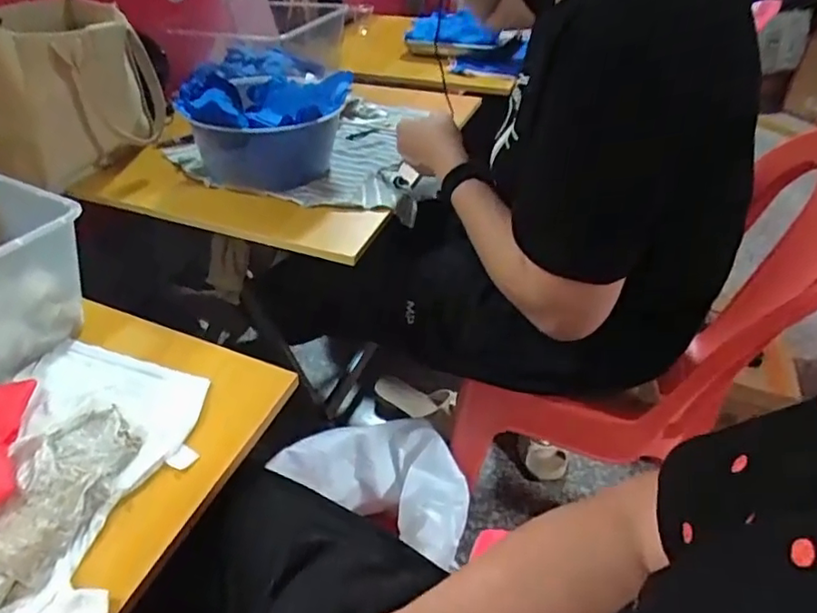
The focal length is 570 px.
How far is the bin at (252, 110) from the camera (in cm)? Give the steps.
Opposite edges: (173, 102), (346, 102)
Real size ≈ 25.3 cm
Size in the image = 346 - 173 = 173 px
Distance from the camera = focal length × real size / size in the image = 570 × 25.3 / 173 = 83.4 cm
